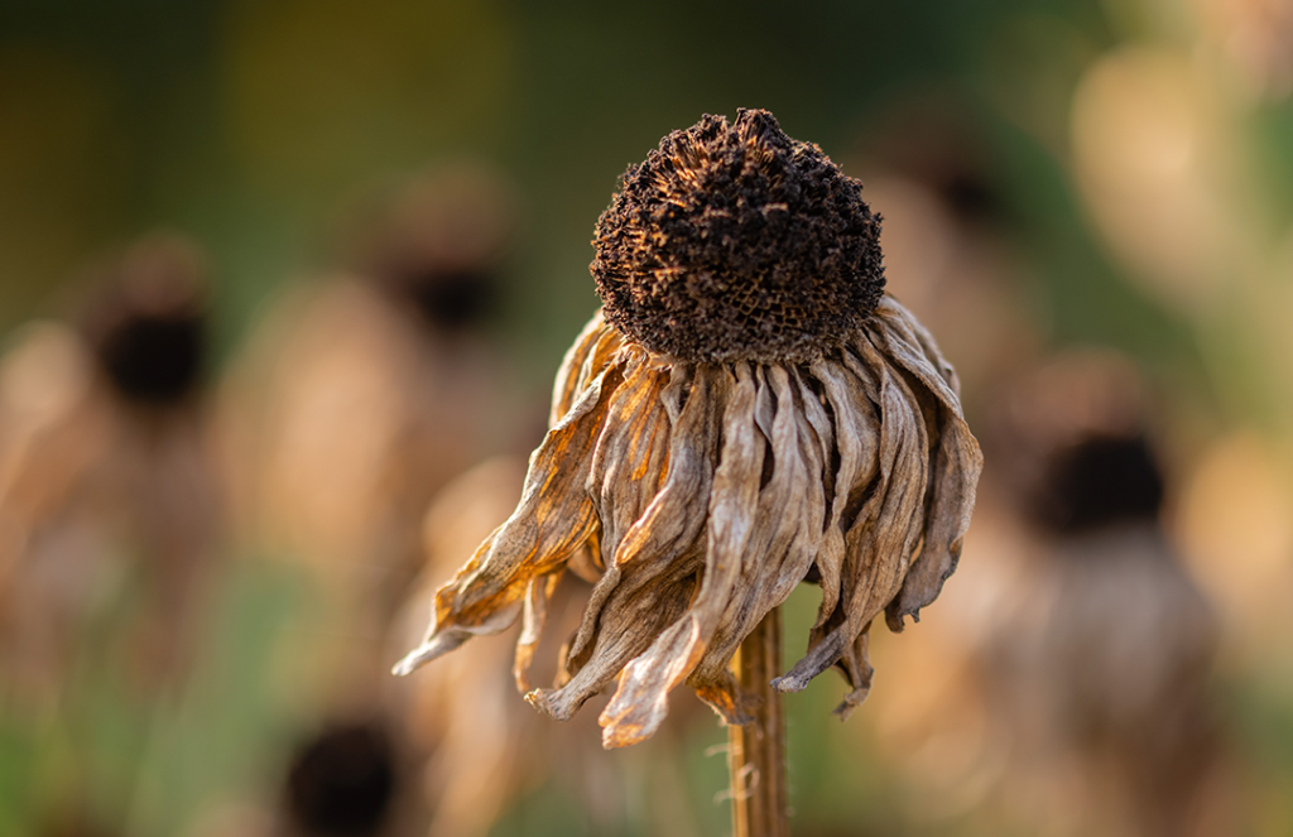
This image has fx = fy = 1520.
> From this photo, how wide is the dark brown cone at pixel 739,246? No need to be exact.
2 centimetres
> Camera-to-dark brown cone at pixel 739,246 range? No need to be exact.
11 centimetres
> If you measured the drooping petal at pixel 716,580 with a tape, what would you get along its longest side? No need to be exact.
3 centimetres
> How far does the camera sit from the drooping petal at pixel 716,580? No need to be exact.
10 centimetres
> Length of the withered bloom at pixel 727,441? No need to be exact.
4 centimetres
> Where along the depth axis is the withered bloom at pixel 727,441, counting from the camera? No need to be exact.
11 centimetres
